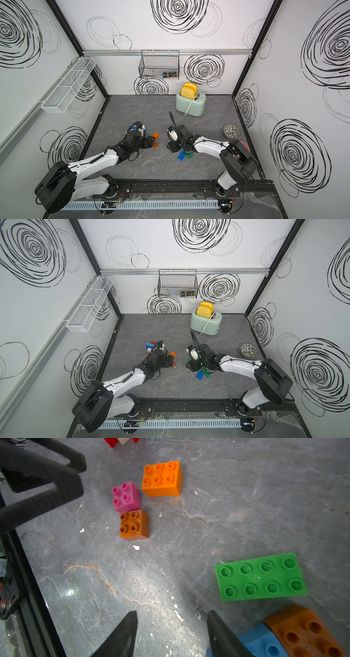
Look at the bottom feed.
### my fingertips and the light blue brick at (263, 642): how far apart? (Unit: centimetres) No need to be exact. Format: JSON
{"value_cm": 8}

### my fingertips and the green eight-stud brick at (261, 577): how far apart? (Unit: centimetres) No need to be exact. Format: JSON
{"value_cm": 8}

